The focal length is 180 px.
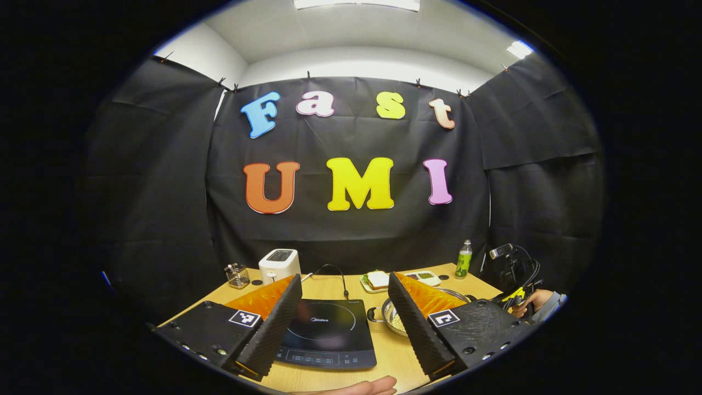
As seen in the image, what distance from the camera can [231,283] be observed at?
506 mm

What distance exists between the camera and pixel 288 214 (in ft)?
2.742

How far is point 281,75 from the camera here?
0.900 metres

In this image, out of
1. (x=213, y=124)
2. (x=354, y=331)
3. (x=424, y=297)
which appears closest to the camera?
(x=424, y=297)

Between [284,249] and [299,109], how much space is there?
0.838 meters

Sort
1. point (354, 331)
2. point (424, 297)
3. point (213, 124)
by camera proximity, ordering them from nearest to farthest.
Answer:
point (424, 297)
point (354, 331)
point (213, 124)

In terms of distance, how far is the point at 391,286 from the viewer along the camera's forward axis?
0.431ft

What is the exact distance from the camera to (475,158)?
858 mm

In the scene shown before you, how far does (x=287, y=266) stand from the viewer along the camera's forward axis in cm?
55.6

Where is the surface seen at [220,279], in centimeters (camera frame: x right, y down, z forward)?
(-74.1, 52.1, 71.0)

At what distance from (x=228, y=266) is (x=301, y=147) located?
719mm

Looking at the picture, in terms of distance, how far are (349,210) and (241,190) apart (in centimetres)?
59.0

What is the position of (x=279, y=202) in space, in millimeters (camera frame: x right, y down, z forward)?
(-350, 11, 834)

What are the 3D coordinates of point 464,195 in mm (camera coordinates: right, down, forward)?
(667, -34, 856)

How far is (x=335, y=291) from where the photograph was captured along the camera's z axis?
60.2 centimetres

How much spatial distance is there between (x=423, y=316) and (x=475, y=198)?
3.476 ft

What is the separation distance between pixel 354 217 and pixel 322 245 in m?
0.226

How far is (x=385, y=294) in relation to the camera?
1.810ft

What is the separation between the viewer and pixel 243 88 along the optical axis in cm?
76.8

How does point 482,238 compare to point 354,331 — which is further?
point 482,238

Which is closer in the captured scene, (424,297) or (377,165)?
(424,297)

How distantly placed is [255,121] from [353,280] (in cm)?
106.3

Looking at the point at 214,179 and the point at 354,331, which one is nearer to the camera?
the point at 354,331
